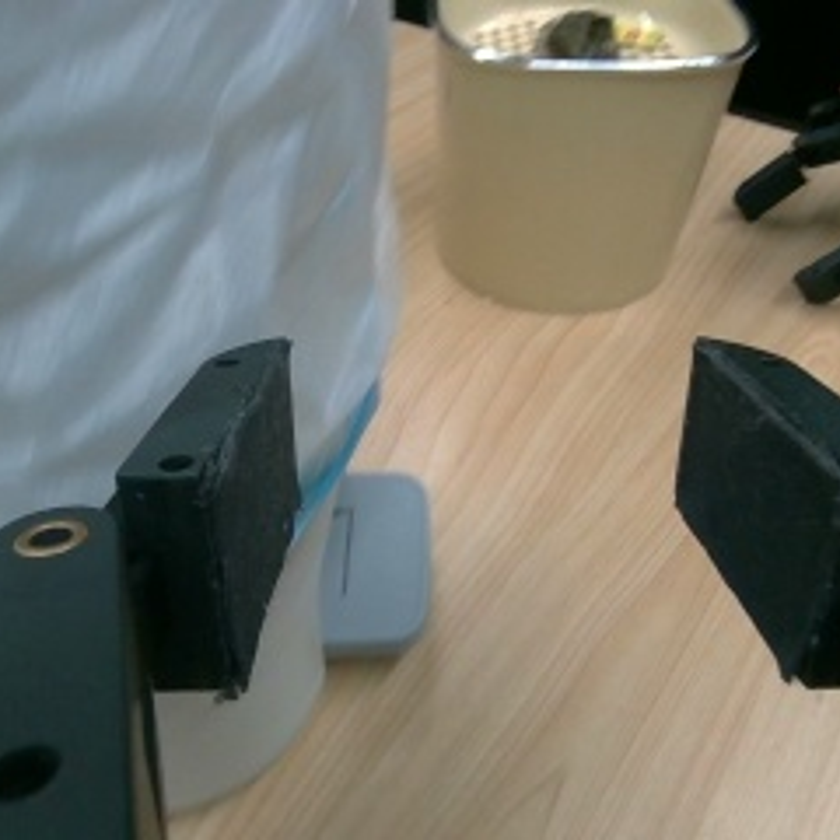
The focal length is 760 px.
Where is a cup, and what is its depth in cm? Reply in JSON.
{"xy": [575, 134], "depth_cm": 32.3}
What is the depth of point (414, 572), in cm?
25.4
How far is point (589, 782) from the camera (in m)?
0.238
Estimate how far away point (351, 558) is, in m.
0.258
